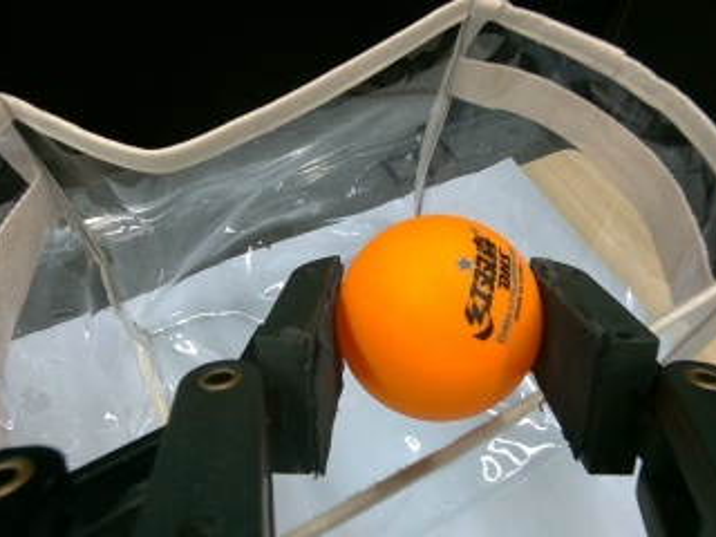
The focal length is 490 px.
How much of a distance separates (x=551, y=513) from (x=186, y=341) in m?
0.270

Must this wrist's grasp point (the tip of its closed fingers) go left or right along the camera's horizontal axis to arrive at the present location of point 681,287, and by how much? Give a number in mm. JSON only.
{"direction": "right", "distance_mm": 125}

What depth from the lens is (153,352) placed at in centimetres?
35.3

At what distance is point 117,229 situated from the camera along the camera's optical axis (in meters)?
0.257

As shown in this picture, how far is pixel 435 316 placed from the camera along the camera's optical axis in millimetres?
68

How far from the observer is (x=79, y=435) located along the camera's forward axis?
0.325 m

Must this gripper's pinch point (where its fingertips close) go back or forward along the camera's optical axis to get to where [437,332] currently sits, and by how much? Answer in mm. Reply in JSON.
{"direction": "back", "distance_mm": 44}

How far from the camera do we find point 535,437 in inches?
12.51

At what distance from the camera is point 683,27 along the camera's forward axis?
118.8 centimetres

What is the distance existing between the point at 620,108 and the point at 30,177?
26.6cm

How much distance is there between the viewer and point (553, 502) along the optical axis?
0.975 feet

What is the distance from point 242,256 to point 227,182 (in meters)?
0.159

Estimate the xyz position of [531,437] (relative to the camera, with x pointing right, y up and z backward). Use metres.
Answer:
(0.117, -0.114, -0.318)

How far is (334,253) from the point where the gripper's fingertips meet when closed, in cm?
28.6

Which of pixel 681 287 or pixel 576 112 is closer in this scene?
pixel 681 287

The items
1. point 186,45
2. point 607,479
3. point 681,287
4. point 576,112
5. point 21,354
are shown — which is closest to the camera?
point 681,287

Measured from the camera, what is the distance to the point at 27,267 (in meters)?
0.207

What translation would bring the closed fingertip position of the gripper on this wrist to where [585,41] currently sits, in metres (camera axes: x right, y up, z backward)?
(0.087, 0.111, -0.103)

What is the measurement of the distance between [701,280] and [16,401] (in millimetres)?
403

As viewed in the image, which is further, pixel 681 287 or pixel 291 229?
pixel 291 229

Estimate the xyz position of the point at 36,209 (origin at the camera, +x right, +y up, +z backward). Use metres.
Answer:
(-0.132, 0.025, -0.210)

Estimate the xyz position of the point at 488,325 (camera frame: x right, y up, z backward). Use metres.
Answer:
(0.019, -0.008, -0.069)

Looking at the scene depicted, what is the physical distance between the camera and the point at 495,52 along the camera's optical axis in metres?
0.247

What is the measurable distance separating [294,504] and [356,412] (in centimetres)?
6.7

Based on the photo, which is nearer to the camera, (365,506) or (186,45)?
(365,506)

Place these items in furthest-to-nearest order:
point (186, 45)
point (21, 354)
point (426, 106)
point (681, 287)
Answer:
point (186, 45), point (21, 354), point (426, 106), point (681, 287)

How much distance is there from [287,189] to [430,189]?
0.189 meters
